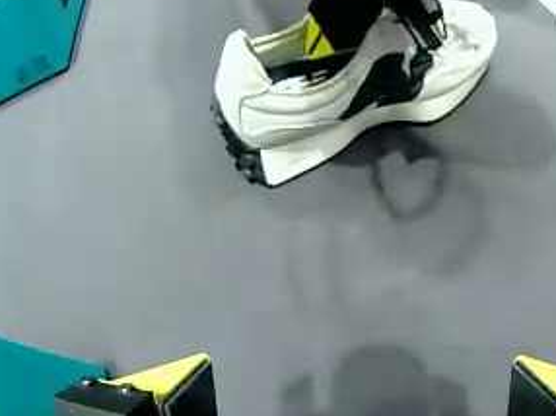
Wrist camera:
The z-distance from the camera to the shoe at [360, 102] is 30.1 cm.
From the lens, the surface at [72, 224] is about 35.8 cm away.
The camera sees the surface at [401, 154] at a depth of 34.2 cm.
As for the surface at [115, 0] and the surface at [160, 243], the farther away is the surface at [115, 0].
Relative to the camera, the surface at [298, 208] sits at a depth of 33.2 cm.
The surface at [516, 181] appears at a camera distance of 31.5 cm.
The surface at [72, 224] and the shoe at [360, 102] sit about 28.1 cm from each other.
In camera coordinates, the surface at [41, 345] has a depth of 31.0 cm.
